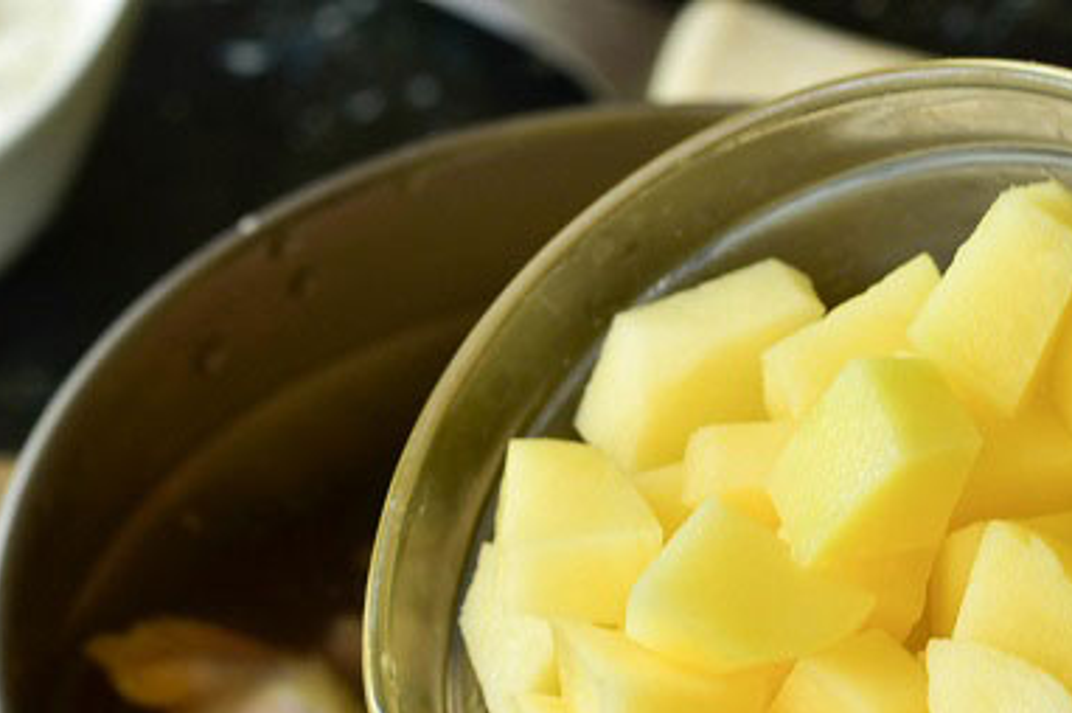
- Checking: how far is the raw potato chunk @ (x=736, y=596) from my camera right now?
- roughly 365 millimetres
